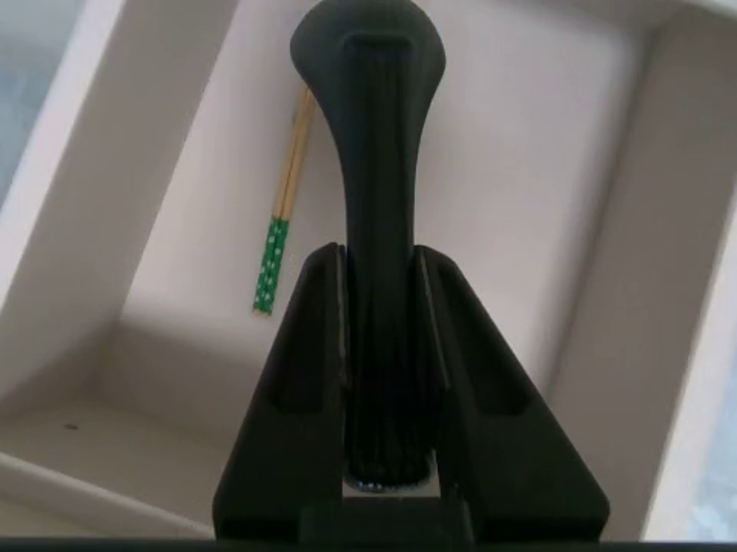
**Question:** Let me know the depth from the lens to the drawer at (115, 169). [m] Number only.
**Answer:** 0.304

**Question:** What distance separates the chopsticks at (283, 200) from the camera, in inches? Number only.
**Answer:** 15.8

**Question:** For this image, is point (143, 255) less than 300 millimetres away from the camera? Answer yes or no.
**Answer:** No.

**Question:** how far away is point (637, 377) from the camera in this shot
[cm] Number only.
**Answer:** 29.7

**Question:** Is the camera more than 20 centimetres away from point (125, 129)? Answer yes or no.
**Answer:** Yes.

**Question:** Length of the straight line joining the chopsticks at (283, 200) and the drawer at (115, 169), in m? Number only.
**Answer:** 0.132

